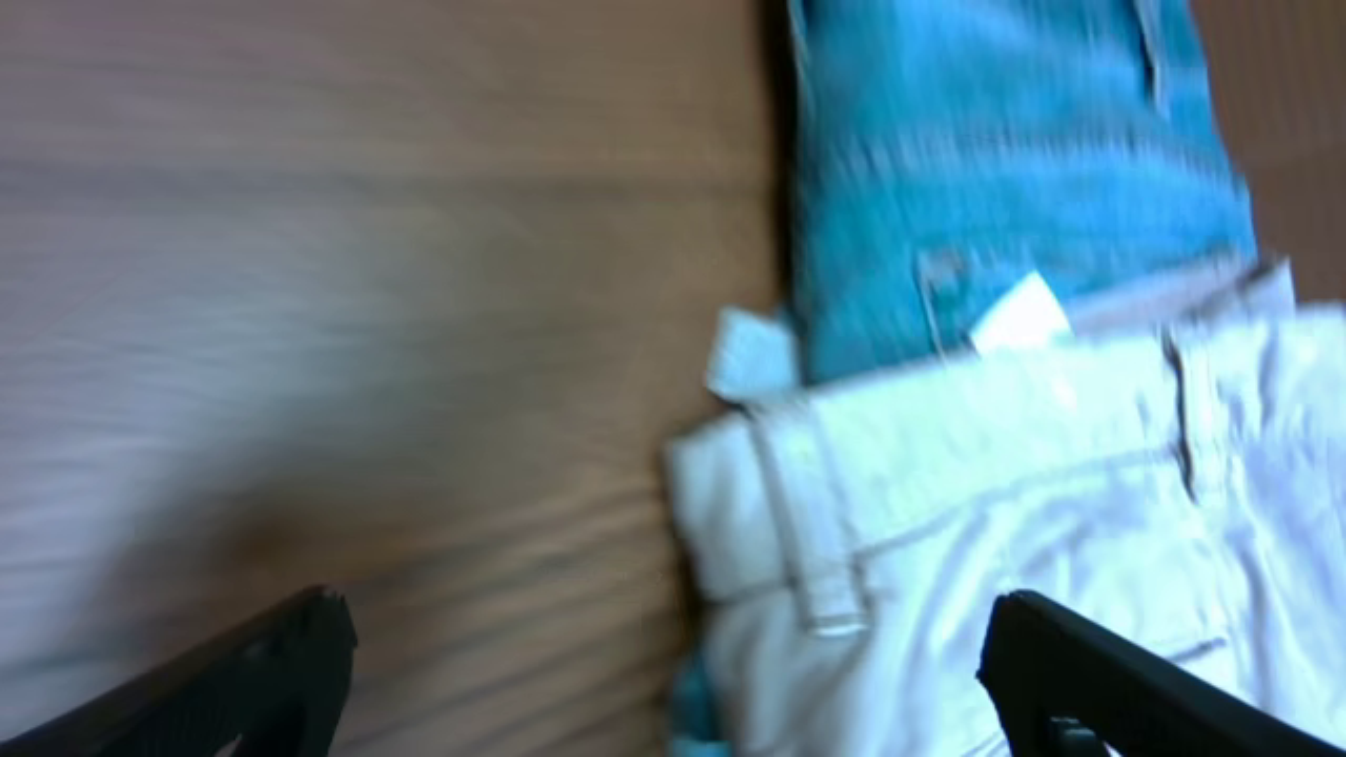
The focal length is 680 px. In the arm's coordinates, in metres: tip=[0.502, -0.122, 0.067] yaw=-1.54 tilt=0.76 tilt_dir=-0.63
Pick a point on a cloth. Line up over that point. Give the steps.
Cloth: pixel (1105, 474)
Spot straight below the gripper: (509, 565)
Error right in the picture: about 0.149 m
Error up in the picture: about 0.022 m
Picture right, in the arm's axes = (cos(yaw), sin(yaw)) = (cos(-1.54), sin(-1.54)) = (0.031, -1.000)
Picture up, in the arm's axes = (-sin(yaw), cos(yaw)) = (1.000, 0.031)
Move = error right * picture right + error up * picture up = 0.149 * (0.031, -1.000) + 0.022 * (1.000, 0.031) = (0.027, -0.148) m
Target = tip + move = (0.502, -0.122) + (0.027, -0.148) = (0.529, -0.270) m
Distance to move = sqrt(0.027^2 + (-0.148)^2) = 0.150 m
Lined up before the move (within 0.02 m)? 0.150 >= 0.02, so no
